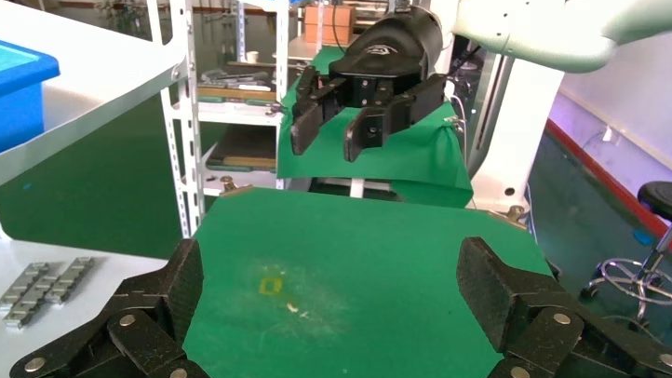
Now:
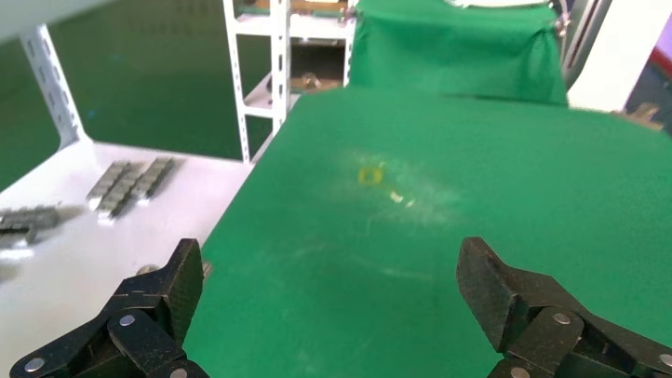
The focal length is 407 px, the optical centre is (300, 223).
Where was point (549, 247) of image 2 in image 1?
[421, 355]
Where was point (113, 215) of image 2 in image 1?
[22, 324]
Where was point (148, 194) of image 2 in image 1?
[63, 298]
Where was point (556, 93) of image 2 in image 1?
[460, 180]
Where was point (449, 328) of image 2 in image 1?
out of view
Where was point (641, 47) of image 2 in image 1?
[532, 132]
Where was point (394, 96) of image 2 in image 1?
[303, 198]
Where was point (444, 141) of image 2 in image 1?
[342, 245]
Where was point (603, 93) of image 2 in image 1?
[505, 175]
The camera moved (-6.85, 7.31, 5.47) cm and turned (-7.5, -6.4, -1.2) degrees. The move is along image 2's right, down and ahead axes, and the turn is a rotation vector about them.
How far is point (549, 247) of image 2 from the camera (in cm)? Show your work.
Same point in image 1: (421, 355)
Lens distortion: small
With the camera's turn undone = (421, 355) rotated by (7.5, 6.4, 1.2) degrees = (465, 305)
Disparity in x = 465 - 549 = -84 px
Pixels from centre = 465 - 300 = 165 px
Depth = (focal length × move right - pixels from centre × move ahead) / disparity = (407 × (-6.85) - 165 × 5.47) / (-84) = (-2787.95 - 902.55) / (-84) = -3690.5 / (-84) = 43.9 cm
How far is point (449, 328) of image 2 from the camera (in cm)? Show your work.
Same point in image 1: out of view, so can't triangulate
Depth ≈ 35.6 cm
